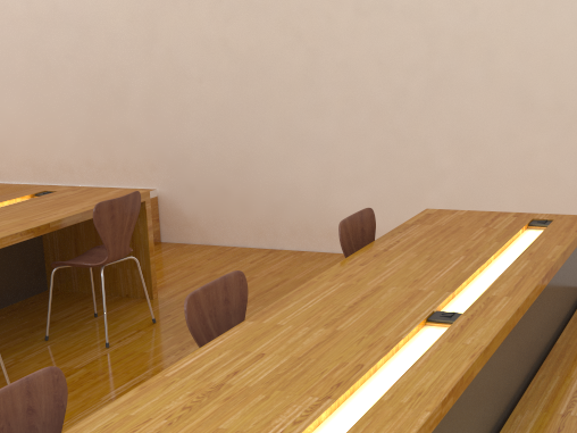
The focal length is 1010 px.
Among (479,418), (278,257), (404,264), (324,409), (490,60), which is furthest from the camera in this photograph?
(278,257)

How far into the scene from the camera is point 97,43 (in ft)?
22.9

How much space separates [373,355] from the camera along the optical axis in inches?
106

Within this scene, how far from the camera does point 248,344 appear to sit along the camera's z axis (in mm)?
2840

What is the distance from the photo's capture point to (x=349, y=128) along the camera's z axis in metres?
6.30

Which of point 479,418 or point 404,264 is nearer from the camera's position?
point 479,418

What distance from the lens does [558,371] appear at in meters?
3.39

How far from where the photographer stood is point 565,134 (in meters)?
5.74

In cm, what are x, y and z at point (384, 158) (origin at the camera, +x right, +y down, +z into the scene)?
(59, -36, 624)

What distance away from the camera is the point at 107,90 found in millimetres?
7014

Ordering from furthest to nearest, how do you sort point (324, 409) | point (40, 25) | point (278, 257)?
point (40, 25) > point (278, 257) > point (324, 409)

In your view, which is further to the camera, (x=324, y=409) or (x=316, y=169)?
(x=316, y=169)

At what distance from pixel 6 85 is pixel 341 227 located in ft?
13.7

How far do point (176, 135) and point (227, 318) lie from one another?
3745 millimetres

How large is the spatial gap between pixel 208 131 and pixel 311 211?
35.1 inches

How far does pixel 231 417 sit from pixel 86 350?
2.59 metres

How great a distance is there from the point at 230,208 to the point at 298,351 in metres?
4.06

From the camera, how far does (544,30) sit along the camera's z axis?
18.6ft

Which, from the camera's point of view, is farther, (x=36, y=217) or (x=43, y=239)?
(x=43, y=239)

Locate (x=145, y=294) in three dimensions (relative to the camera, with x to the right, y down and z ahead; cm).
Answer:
(-72, 40, 511)

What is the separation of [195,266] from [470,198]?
5.74 feet

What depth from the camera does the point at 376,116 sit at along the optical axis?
621 cm

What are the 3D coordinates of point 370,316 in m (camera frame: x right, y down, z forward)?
(0.25, 0.30, 3.05)
